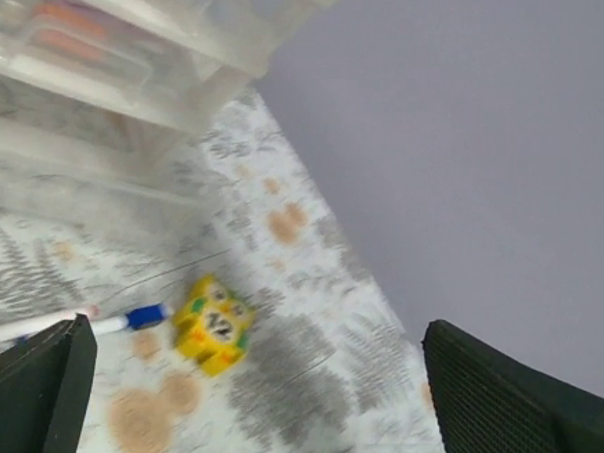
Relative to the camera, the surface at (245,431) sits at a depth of 0.406 metres.
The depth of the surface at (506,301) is 0.678 metres.
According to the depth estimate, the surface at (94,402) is 0.333 metres from the camera.
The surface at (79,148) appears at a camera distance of 0.434 metres.
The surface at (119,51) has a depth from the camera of 0.342 metres.
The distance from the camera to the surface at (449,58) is 0.676 metres.
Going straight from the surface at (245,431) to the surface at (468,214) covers 0.392 metres.
